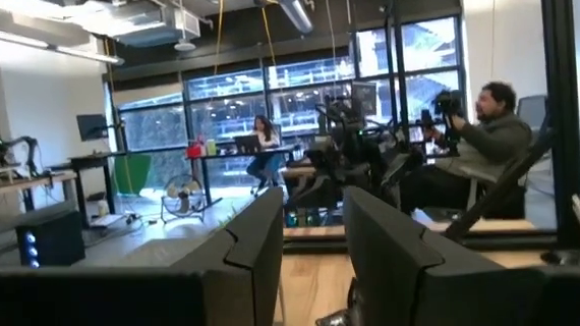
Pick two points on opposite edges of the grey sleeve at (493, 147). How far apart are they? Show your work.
Physical span ≈ 16.9 cm
Opposite edges: (493, 161), (494, 130)
Span in the image = √((494 - 493)² + (161 - 130)²) = 31 px
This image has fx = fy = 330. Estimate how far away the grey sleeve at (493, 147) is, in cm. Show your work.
Depth = focal length · physical span / span in the image = 330 · 16.9 / 31 = 179.9 cm
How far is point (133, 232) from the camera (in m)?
3.827
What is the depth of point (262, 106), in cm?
442.8
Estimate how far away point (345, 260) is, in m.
0.692
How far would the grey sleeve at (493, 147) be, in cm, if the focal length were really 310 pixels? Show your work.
Depth = focal length · physical span / span in the image = 310 · 16.9 / 31 = 169.0 cm
